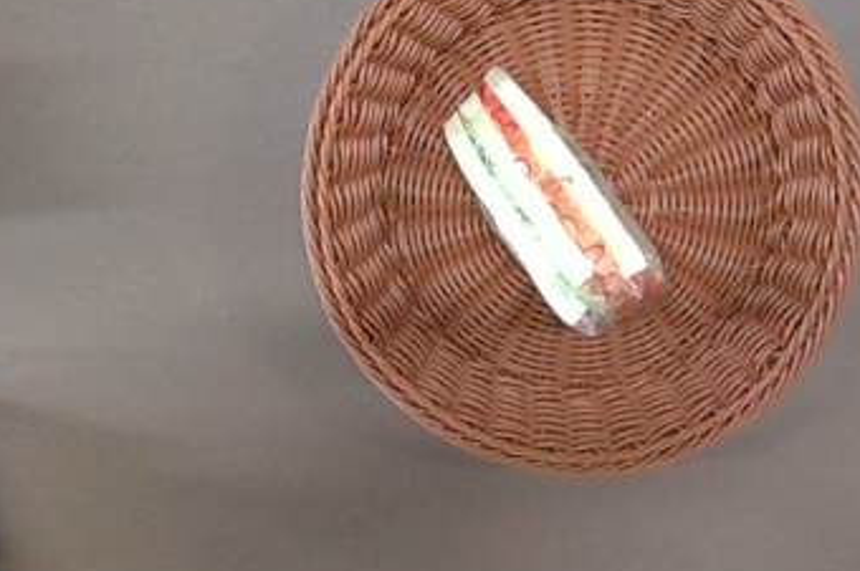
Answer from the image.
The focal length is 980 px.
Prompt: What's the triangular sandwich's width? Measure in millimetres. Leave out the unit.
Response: 56

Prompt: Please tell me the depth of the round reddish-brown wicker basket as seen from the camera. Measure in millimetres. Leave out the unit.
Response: 523

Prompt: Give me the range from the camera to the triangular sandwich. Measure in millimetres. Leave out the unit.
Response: 470

